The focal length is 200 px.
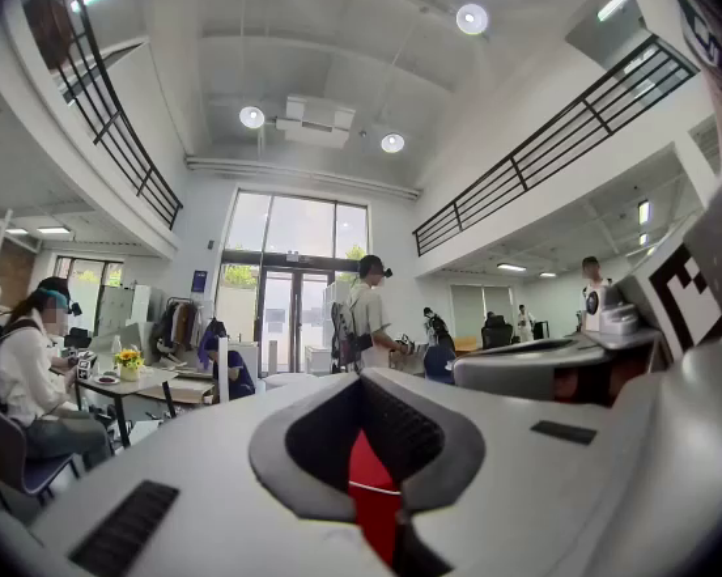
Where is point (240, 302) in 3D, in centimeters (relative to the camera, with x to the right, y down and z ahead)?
(-221.9, 29.2, 326.4)

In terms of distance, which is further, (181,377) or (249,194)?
(249,194)

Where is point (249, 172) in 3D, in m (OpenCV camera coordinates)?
(-2.231, -2.325, 3.210)

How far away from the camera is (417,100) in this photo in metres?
2.80

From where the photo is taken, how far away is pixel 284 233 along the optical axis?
12.524 ft

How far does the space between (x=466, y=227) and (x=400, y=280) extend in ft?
5.61

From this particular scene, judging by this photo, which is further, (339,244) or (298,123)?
(339,244)

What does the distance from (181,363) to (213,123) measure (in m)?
4.42

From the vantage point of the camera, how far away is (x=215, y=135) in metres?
2.79

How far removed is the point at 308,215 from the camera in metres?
4.09

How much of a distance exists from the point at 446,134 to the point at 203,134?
16.698 feet

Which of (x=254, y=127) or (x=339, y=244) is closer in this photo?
(x=254, y=127)

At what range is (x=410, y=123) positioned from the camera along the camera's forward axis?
333.8 cm

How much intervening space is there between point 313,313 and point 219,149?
4.04 m

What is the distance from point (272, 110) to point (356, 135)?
1805 millimetres

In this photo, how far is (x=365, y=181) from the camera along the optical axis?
4.06 m

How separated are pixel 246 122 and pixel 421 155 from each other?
3.85 meters

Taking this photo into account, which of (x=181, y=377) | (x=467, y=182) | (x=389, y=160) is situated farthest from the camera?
(x=389, y=160)

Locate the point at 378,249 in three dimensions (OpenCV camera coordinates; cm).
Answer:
(38.9, -85.0, 421.0)

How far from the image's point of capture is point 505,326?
2.25m

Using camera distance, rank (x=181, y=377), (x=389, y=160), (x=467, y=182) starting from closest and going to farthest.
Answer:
(x=181, y=377)
(x=467, y=182)
(x=389, y=160)

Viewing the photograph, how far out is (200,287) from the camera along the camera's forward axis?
276.2 cm

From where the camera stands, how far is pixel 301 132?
116.86 inches
